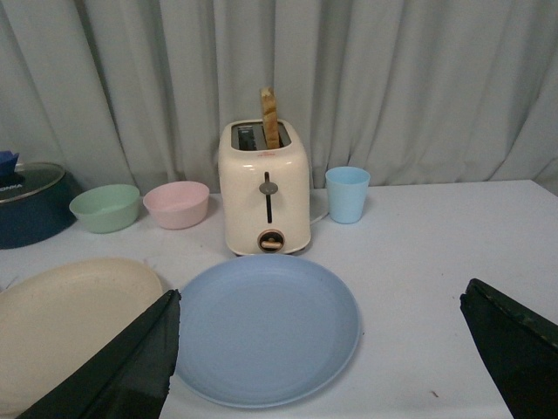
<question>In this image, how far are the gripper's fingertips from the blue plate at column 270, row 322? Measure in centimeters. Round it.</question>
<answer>The fingertips are 34 cm from the blue plate at column 270, row 322.</answer>
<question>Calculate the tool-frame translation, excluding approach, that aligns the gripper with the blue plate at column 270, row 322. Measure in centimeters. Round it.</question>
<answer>To line the gripper up with the blue plate at column 270, row 322 in its own frame, it should move 2 cm to the left and 25 cm down.</answer>
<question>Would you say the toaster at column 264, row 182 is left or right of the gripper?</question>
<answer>left</answer>
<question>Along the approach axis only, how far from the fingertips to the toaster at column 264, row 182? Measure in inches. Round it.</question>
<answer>13 in in the pointing direction.</answer>
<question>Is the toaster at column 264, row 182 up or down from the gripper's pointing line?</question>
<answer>For pointing at the toaster at column 264, row 182, the required vertical shift in the gripper's frame is down.</answer>
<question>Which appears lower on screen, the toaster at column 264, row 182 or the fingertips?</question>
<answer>In the photo, the fingertips appear lower than the toaster at column 264, row 182.</answer>
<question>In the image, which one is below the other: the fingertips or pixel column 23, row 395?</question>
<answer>In the image, pixel column 23, row 395 is below the fingertips.</answer>
